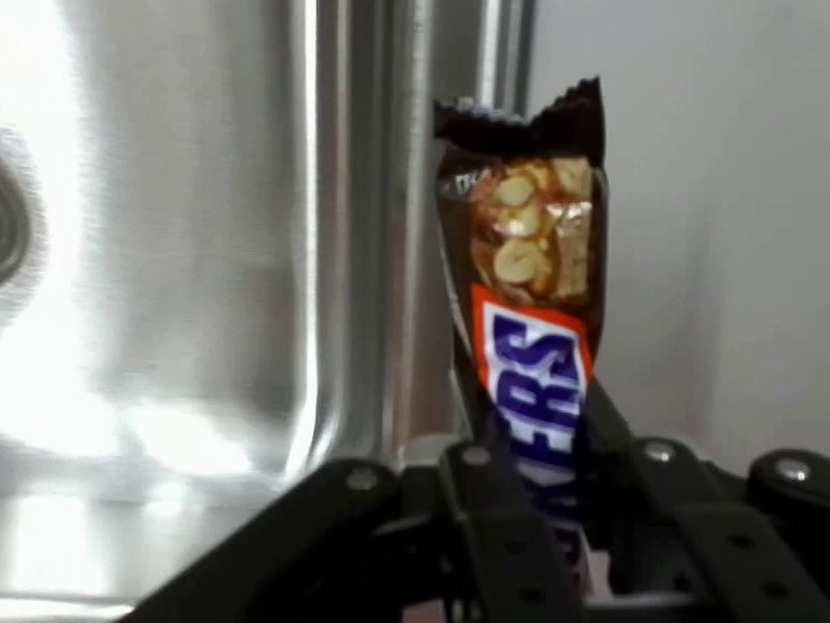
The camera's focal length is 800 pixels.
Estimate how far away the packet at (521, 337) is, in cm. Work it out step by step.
Real size ≈ 2.6 cm
Edges: (457, 341), (600, 334)
Apparent size = √((600 - 457)² + (341 - 334)²) = 143 px
Distance from the camera = focal length × real size / apparent size = 800 × 2.6 / 143 = 14.5 cm
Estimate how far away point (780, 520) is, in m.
0.12
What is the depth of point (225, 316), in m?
0.36
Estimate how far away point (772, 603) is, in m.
0.09
